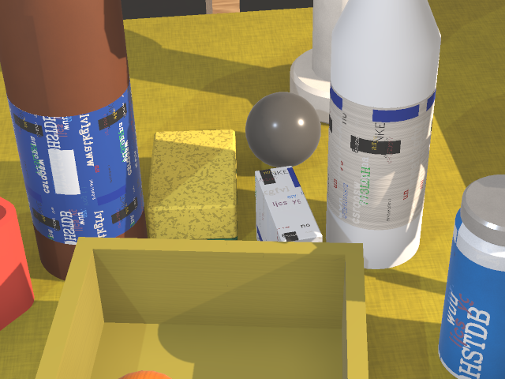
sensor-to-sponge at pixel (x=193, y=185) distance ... 80.3 centimetres
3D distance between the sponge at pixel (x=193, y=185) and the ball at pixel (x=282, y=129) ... 9.6 centimetres
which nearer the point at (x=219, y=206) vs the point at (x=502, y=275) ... the point at (x=502, y=275)
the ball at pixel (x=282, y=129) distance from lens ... 84.4 centimetres
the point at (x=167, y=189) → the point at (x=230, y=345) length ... 15.1 centimetres
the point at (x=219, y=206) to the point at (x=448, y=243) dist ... 18.7 centimetres
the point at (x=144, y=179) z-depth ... 87.9 centimetres
